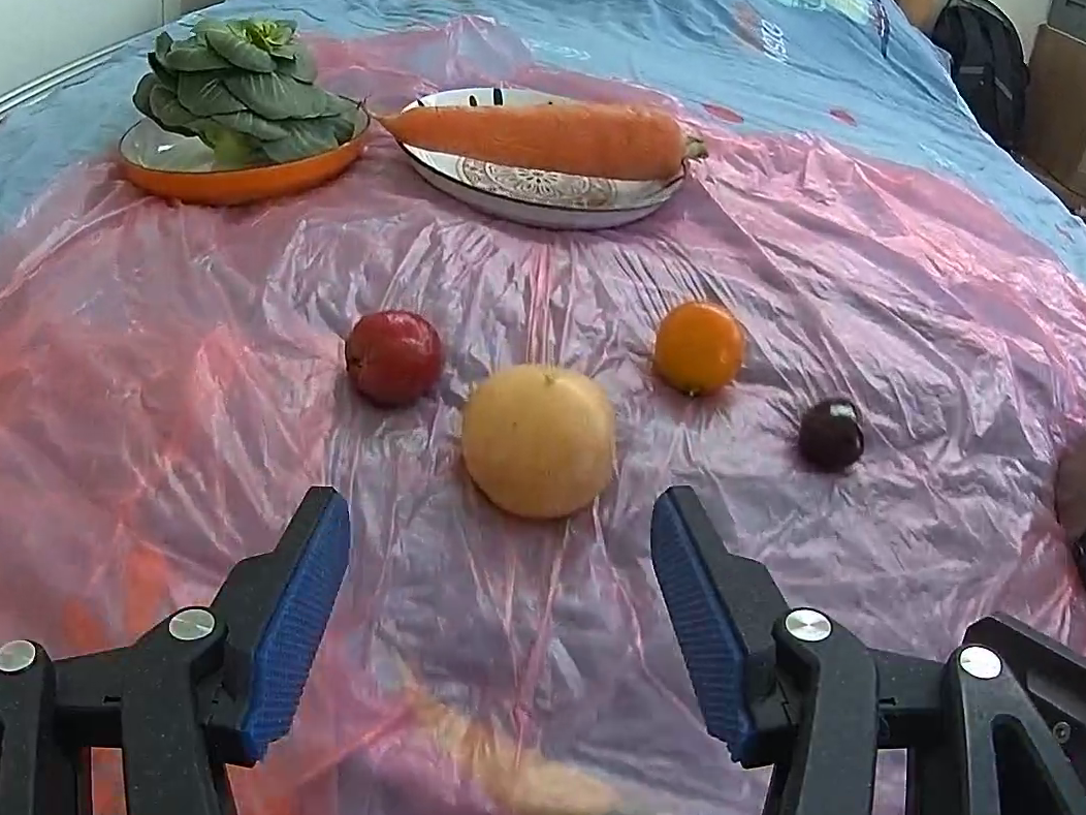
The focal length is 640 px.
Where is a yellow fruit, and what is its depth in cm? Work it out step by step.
Position in the image: (540, 430)
Edges: (538, 365), (538, 519)
Span in the image = 519 − 365 = 154 px
Physical span ≈ 4.8 cm
Depth = focal length × physical span / span in the image = 640 × 4.8 / 154 = 19.9 cm
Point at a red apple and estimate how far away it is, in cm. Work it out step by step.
Position in the image: (396, 354)
Edges: (345, 358), (442, 358)
Span in the image = 442 − 345 = 97 px
Physical span ≈ 3.5 cm
Depth = focal length × physical span / span in the image = 640 × 3.5 / 97 = 23.1 cm
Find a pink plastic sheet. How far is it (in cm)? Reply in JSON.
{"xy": [500, 788], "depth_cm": 12.7}
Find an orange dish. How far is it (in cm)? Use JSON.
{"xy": [184, 182], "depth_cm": 31.9}
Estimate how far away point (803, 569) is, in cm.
18.5
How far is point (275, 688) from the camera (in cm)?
7.2
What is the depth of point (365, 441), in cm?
20.9
